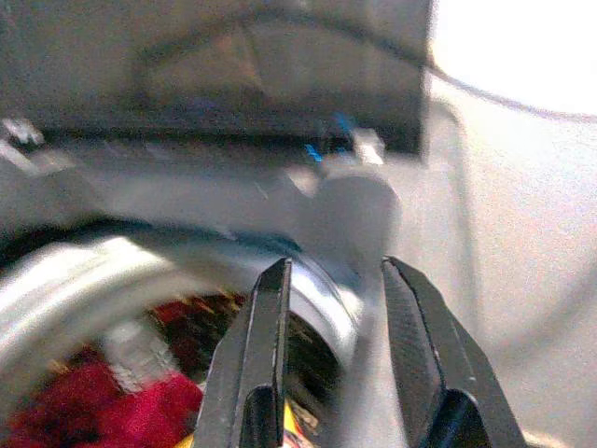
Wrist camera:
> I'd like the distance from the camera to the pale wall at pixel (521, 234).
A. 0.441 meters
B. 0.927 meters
A
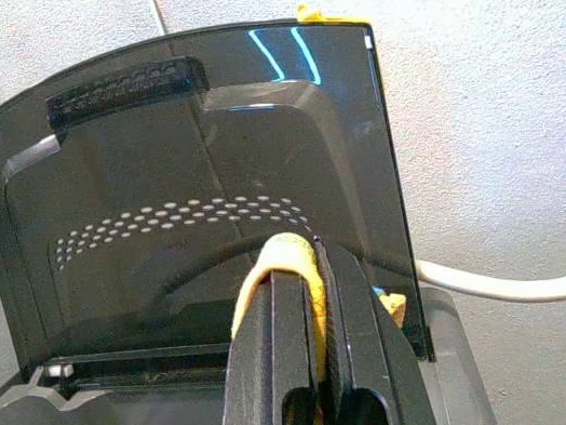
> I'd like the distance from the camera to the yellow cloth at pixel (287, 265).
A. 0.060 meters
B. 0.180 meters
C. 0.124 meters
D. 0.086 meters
D
